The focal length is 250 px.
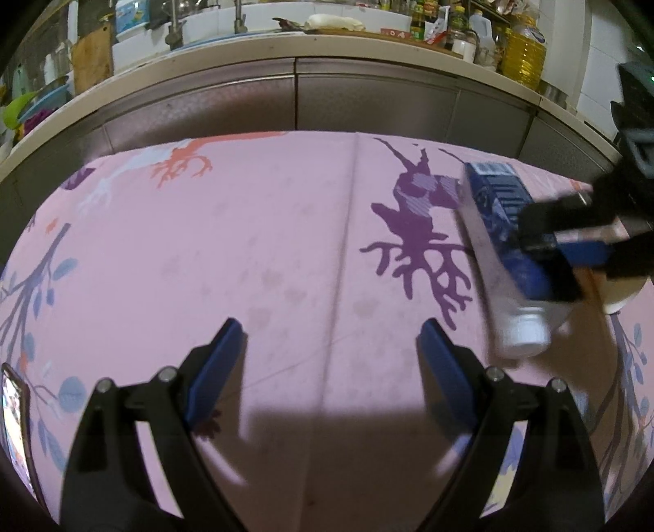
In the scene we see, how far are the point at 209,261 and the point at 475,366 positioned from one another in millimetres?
156

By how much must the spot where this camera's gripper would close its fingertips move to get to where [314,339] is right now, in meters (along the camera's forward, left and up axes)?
(-0.008, 0.008, -0.005)

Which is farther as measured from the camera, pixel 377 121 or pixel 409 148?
pixel 377 121

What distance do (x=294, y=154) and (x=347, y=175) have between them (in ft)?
0.223

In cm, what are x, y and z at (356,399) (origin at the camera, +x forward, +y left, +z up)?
(10.4, -1.2, -6.4)

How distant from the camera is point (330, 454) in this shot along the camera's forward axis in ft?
0.285

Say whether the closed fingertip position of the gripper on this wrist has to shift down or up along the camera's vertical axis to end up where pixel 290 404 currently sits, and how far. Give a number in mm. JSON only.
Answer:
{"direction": "down", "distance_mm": 31}

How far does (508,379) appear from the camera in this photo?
0.211 ft

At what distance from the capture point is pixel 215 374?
0.267 ft

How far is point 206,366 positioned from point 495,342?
0.148 meters

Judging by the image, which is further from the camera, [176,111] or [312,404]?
[176,111]

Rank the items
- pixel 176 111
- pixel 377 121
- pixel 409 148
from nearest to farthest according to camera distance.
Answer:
pixel 409 148 < pixel 176 111 < pixel 377 121

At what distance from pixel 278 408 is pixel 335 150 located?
9.42 inches

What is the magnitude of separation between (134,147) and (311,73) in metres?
0.357

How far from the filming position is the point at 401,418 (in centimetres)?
9.8

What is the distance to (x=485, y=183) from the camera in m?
0.135

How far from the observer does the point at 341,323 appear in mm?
129

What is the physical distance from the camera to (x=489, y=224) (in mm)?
129

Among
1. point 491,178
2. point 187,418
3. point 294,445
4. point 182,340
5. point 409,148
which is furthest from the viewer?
point 409,148

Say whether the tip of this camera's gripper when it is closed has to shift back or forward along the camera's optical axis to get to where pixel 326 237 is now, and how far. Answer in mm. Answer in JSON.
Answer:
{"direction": "forward", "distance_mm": 36}

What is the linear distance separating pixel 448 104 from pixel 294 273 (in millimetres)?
575

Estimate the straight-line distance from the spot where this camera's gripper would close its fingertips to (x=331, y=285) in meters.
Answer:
0.024

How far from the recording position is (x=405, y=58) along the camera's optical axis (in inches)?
13.99

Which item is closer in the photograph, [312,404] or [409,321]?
[312,404]

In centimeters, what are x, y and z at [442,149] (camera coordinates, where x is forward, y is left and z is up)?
(27.8, -14.2, 14.1)

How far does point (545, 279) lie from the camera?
0.294 feet

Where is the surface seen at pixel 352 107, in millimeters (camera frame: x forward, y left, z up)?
(428, -41, 297)
